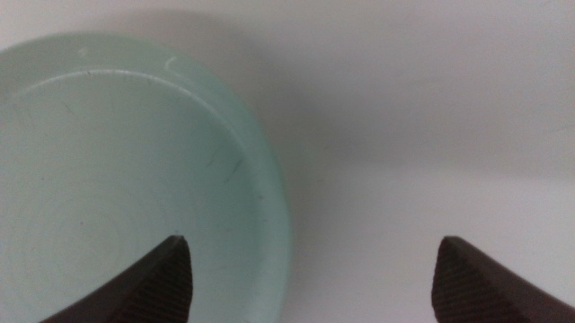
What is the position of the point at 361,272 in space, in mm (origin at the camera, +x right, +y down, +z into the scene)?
(34, 51, 187)

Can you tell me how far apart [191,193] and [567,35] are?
0.196 metres

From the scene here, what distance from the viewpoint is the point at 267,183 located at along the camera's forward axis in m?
0.193

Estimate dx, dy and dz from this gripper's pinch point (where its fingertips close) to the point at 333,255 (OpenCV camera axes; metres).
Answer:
(0.015, 0.013, 0.071)

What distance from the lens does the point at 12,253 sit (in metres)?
0.194

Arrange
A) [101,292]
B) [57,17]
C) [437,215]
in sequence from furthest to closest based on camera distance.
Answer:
1. [57,17]
2. [437,215]
3. [101,292]

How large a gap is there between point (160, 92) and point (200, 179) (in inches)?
1.87

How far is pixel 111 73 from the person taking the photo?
7.91 inches

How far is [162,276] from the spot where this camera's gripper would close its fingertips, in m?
0.043

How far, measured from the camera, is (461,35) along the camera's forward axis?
19.9 centimetres

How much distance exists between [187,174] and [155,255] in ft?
0.315

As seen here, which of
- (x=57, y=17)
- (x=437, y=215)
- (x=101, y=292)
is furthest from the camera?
(x=57, y=17)

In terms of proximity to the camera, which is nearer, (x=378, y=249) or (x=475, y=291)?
(x=475, y=291)

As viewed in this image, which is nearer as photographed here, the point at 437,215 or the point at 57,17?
the point at 437,215

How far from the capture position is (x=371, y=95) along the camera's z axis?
198 mm

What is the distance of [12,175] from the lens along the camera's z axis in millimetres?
198

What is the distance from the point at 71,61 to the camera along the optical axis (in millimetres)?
203

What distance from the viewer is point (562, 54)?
0.640 feet

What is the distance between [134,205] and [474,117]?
0.167 meters

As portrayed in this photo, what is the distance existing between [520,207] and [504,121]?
0.041 m

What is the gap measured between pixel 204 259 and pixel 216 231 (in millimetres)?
14

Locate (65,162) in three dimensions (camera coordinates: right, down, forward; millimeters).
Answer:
(-108, 1, 197)

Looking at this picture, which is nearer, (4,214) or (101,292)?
(101,292)

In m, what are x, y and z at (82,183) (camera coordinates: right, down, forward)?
(-0.099, 0.011, 0.197)

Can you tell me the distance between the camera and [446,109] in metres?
0.195

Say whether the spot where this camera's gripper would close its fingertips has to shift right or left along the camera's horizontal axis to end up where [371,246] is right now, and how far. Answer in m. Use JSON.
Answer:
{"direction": "right", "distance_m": 0.032}

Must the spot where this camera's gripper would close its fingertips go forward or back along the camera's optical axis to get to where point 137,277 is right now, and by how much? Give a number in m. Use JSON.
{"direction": "back", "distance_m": 0.028}
